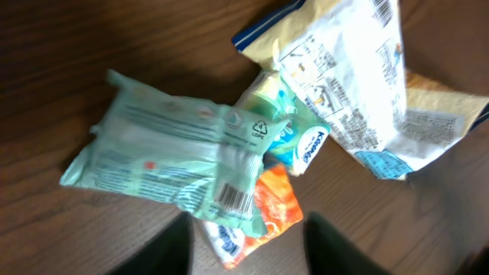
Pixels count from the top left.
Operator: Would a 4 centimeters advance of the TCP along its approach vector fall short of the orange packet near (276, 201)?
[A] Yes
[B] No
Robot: [A]
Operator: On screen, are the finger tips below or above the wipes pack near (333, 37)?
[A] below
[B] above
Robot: [A]
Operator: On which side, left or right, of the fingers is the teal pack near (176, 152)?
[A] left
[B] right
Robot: [A]
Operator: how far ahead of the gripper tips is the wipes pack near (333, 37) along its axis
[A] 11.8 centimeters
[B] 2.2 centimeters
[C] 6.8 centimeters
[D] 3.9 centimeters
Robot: [A]
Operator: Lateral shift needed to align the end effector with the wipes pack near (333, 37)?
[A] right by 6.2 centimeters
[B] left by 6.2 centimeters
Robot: [A]
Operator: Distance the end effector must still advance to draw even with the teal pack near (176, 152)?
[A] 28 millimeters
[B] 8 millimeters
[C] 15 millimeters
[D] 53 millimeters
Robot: [D]
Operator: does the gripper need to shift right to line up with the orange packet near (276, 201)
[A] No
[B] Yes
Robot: [B]
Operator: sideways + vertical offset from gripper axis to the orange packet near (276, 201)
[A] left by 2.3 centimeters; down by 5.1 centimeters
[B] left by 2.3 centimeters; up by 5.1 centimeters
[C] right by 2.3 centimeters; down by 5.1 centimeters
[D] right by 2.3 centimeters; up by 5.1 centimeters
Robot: [C]
